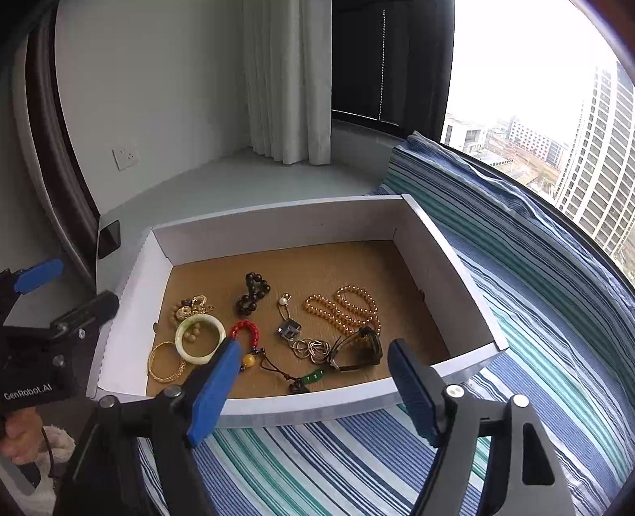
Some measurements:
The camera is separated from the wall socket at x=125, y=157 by 24 inches.
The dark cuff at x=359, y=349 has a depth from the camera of 13 inches.
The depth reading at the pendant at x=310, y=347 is 12 inches.
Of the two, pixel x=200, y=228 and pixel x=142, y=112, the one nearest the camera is pixel x=200, y=228.
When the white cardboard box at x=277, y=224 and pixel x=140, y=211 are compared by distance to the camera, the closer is the white cardboard box at x=277, y=224.
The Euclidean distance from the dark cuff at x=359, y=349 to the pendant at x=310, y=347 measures 3 inches.
